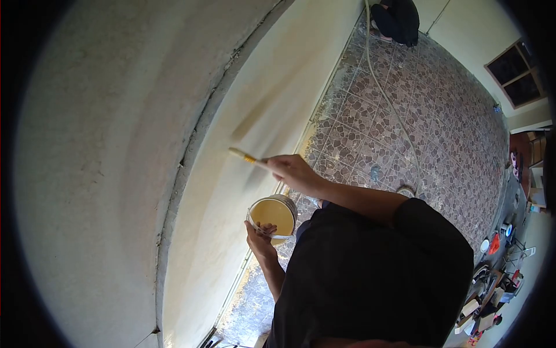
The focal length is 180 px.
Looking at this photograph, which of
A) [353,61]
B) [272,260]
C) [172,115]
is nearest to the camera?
[172,115]

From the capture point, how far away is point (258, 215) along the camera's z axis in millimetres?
899

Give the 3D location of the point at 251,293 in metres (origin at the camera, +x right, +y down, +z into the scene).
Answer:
(-0.349, 1.240, 1.533)

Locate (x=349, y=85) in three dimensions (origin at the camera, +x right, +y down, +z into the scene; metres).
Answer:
(0.565, -0.776, 1.347)

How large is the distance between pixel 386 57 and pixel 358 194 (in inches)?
67.35

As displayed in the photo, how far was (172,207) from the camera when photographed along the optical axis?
0.328 meters

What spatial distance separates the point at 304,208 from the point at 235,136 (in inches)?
43.60

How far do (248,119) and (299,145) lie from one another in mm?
970

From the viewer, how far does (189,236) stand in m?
0.399

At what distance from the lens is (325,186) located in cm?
36.6

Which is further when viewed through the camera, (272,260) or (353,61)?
(353,61)

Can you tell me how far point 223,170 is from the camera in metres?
0.452

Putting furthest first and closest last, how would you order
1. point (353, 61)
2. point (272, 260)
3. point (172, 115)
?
1. point (353, 61)
2. point (272, 260)
3. point (172, 115)

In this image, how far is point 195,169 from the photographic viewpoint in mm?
330

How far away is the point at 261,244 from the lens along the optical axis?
0.436 metres

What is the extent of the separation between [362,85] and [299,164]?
54.42 inches

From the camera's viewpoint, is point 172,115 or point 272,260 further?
point 272,260

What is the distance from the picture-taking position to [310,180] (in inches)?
14.43

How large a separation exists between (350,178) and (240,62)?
125.6 centimetres

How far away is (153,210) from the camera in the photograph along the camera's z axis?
282 millimetres

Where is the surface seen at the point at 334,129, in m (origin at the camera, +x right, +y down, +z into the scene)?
(0.399, -0.361, 1.381)

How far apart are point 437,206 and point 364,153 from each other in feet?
3.058
